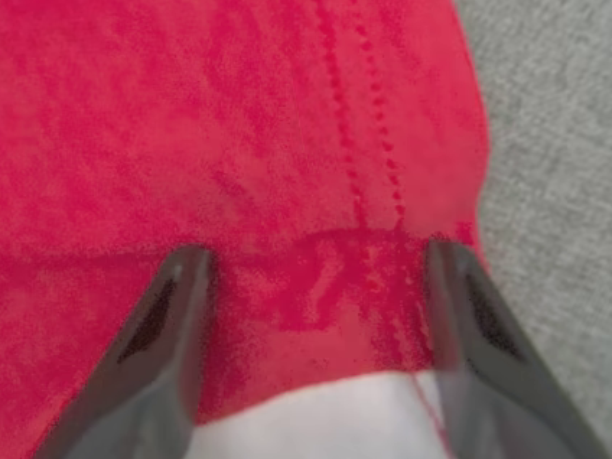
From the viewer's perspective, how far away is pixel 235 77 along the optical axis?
10.2 centimetres

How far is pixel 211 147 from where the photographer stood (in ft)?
0.33

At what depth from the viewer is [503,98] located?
97 mm

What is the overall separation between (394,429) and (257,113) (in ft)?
0.15

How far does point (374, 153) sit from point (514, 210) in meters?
0.02

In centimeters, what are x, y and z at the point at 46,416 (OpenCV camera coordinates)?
(-3.4, 2.4, 9.3)

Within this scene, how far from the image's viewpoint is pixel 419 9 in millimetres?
101

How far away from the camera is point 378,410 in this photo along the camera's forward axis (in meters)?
0.09

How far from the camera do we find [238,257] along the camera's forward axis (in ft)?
0.32

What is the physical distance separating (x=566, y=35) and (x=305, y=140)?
0.129 ft

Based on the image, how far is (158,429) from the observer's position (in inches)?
3.05

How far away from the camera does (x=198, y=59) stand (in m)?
0.10

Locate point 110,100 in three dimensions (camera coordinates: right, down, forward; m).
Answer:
(-0.028, -0.019, 0.102)

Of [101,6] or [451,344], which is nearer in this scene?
[451,344]

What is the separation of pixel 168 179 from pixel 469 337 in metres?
0.05

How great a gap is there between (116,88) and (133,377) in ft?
0.14

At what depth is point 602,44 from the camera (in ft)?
0.33

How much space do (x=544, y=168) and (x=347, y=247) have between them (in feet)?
0.09

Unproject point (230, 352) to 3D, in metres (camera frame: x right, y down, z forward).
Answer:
(-0.010, 0.016, 0.096)
